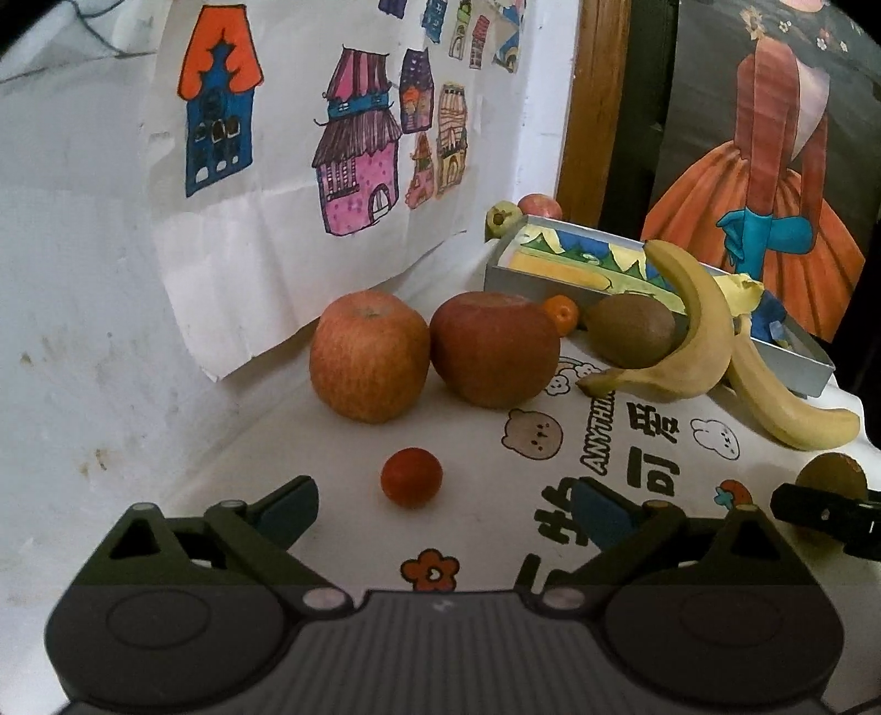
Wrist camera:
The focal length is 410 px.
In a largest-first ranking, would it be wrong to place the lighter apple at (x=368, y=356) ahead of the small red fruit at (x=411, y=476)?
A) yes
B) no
B) no
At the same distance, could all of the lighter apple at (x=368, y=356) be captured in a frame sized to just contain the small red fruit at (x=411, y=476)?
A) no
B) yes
A) no
